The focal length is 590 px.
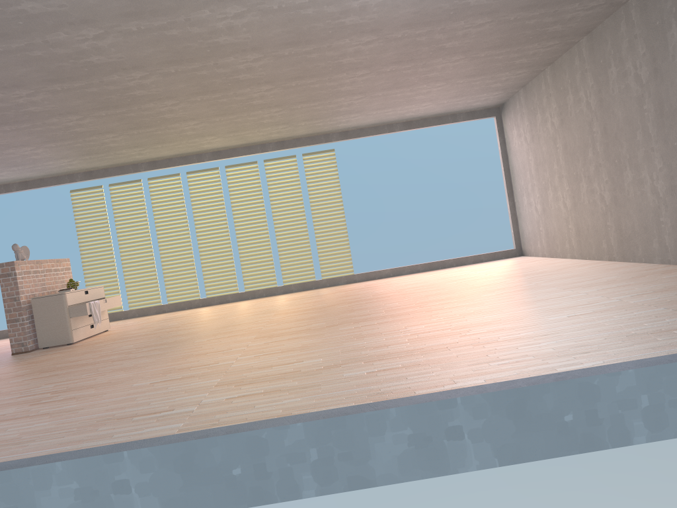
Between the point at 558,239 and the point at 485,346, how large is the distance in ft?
17.5

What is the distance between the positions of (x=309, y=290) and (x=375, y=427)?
7787 millimetres

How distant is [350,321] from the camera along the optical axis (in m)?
5.00

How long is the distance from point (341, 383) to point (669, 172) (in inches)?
157

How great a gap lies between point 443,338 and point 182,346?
253cm

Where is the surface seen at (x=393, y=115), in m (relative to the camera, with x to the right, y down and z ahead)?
(0.84, -2.11, 8.92)

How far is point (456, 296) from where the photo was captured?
5635 millimetres

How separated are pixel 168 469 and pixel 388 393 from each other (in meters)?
1.02

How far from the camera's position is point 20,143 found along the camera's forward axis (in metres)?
7.10

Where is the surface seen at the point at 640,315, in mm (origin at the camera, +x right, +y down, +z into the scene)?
(1722, 349, 3346)

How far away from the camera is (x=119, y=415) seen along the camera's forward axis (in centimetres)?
292

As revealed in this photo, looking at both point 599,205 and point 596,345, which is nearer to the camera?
point 596,345

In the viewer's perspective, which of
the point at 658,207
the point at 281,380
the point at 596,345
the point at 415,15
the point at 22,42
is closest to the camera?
the point at 596,345

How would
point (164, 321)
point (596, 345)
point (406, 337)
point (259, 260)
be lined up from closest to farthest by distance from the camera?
point (596, 345), point (406, 337), point (164, 321), point (259, 260)

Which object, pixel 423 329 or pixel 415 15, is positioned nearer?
pixel 423 329

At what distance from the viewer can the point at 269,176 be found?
9.59 metres

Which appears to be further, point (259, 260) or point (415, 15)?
point (259, 260)

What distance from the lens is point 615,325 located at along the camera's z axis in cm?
319

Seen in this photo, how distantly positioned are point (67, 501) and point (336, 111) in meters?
6.84

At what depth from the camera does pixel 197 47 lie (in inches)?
192

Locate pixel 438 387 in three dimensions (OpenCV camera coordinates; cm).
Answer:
(42, 57, 250)

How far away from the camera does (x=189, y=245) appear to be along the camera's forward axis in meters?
9.59

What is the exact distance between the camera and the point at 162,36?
14.9 ft
